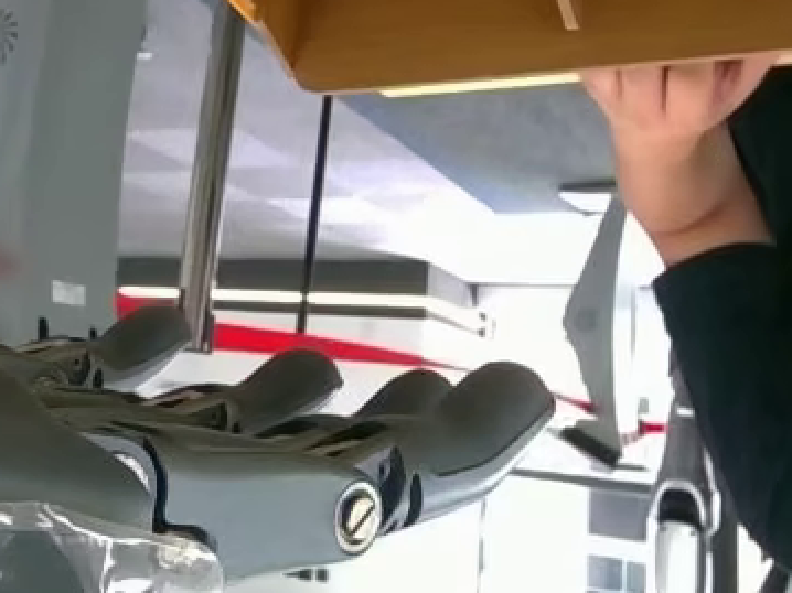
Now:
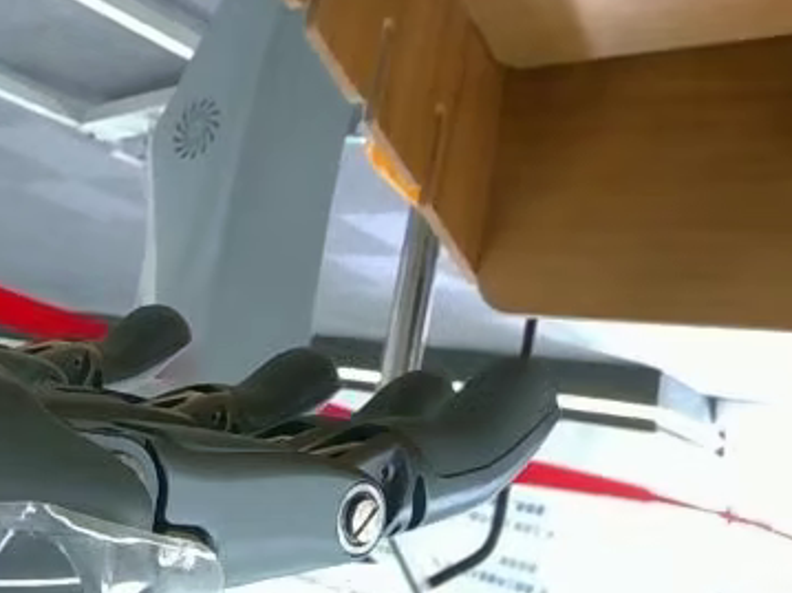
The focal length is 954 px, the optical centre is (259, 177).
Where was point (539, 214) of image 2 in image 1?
[333, 27]
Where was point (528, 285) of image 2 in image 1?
[330, 71]
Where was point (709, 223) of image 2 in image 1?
[438, 21]
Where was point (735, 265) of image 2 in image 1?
[453, 44]
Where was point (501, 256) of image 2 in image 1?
[310, 55]
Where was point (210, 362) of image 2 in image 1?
[26, 261]
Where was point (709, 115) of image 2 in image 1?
out of view
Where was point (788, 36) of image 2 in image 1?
out of view
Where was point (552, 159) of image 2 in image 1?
out of view
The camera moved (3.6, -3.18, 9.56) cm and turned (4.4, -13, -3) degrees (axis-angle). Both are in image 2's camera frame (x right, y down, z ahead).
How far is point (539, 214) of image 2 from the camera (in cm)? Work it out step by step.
Same point in image 1: (333, 27)
Lens distortion: small
With the camera's turn undone = (333, 27) rotated by (-4.4, 13, 3) degrees = (563, 107)
Parallax in y = 107 - 214 = -107 px
Pixels from centre = 107 - 177 = -70 px
Depth = (focal length × move down - pixels from centre × move ahead) / parallax = (954 × (-3.18) - (-70) × 9.56) / (-107) = (-3033.72 - (-669.2)) / (-107) = -2364.52 / (-107) = 22.1 cm
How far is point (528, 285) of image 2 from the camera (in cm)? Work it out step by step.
Same point in image 1: (330, 71)
Lens distortion: small
With the camera's turn undone = (330, 71) rotated by (-4.4, 13, 3) degrees = (558, 152)
Parallax in y = 152 - 285 = -133 px
Pixels from centre = 152 - 177 = -25 px
Depth = (focal length × move down - pixels from centre × move ahead) / parallax = (954 × (-3.18) - (-25) × 9.56) / (-133) = (-3033.72 - (-239)) / (-133) = -2794.72 / (-133) = 21.0 cm
